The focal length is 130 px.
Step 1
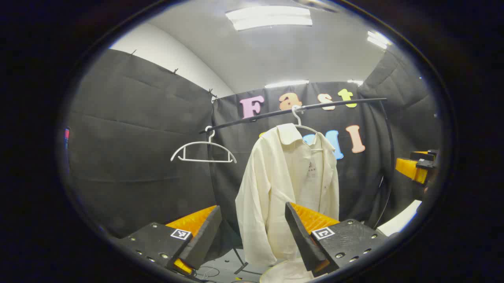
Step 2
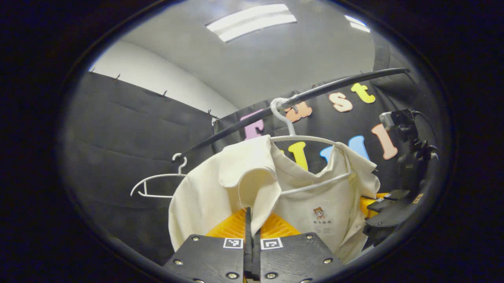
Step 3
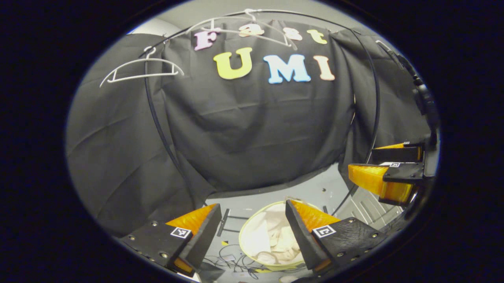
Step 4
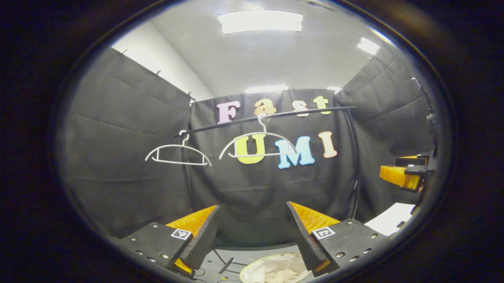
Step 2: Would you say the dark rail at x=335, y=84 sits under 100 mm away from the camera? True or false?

false

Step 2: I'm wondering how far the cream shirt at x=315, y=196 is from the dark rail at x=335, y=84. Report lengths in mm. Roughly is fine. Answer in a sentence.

The Euclidean distance from the dark rail at x=335, y=84 to the cream shirt at x=315, y=196 measures 255 mm.

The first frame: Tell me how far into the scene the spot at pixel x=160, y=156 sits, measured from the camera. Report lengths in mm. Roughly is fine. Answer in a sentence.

The spot at pixel x=160, y=156 is at a depth of 724 mm.

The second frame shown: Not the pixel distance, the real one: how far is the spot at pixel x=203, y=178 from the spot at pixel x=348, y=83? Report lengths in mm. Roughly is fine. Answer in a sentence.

Between the spot at pixel x=203, y=178 and the spot at pixel x=348, y=83, the distance is 338 mm.

